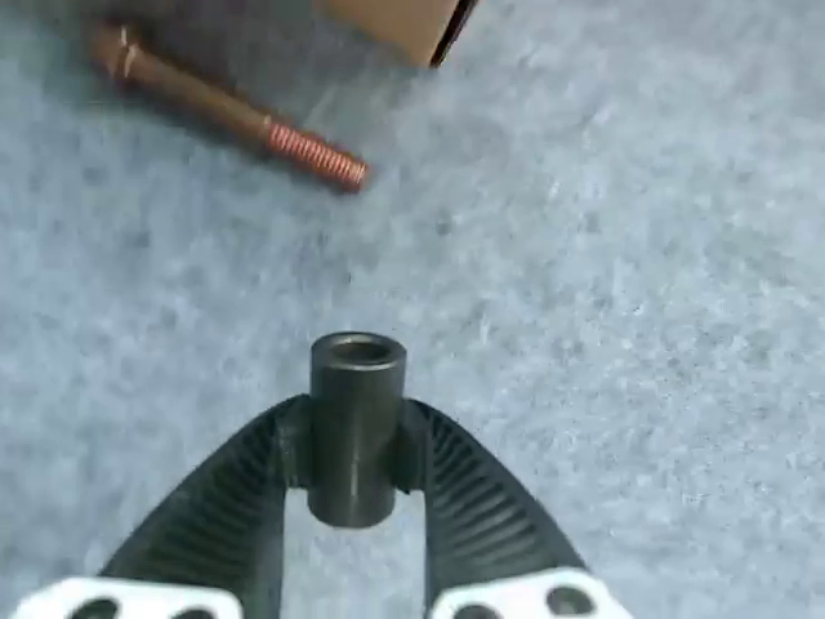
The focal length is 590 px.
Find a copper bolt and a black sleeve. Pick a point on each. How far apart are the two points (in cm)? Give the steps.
Copper bolt: pixel (224, 117), depth ≈ 14.9 cm
Black sleeve: pixel (355, 418), depth ≈ 11.0 cm
Gap across the image ≈ 7.7 cm
Depth gap = 14.9 - 11.0 = 3.9 cm
Straight-line distance = √(gap across the image² + depth gap²) = √(7.7² + 3.9²) = 8.6 cm
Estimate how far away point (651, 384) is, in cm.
17.6
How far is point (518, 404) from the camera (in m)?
0.17
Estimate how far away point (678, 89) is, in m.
0.18
